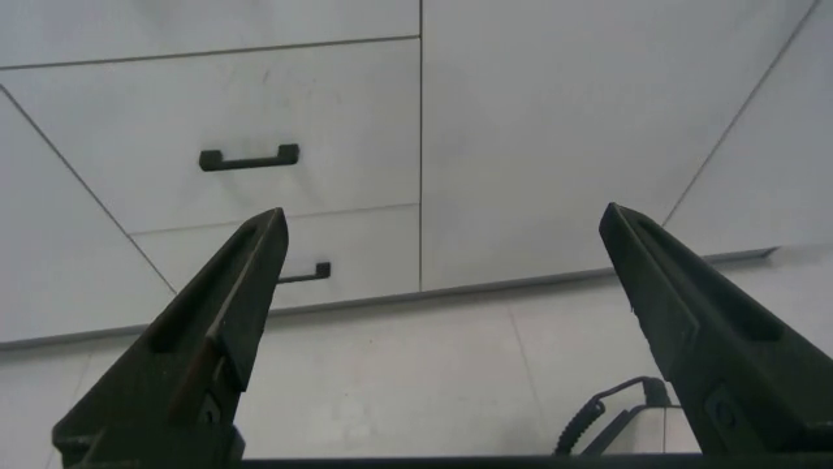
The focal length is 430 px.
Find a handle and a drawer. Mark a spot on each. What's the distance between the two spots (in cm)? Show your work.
Handle: at (212, 163), depth ≈ 43.8 cm
Drawer: at (132, 116), depth ≈ 40.5 cm
Offset in the image plane ≈ 7.4 cm
Depth offset = 43.8 − 40.5 = 3.3 cm
Total distance = √(offset in the image plane² + depth offset²) = √(7.4² + 3.3²) = 8.1 cm
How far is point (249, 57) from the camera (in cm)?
37.7
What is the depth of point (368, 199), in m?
0.53
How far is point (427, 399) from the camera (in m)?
0.71
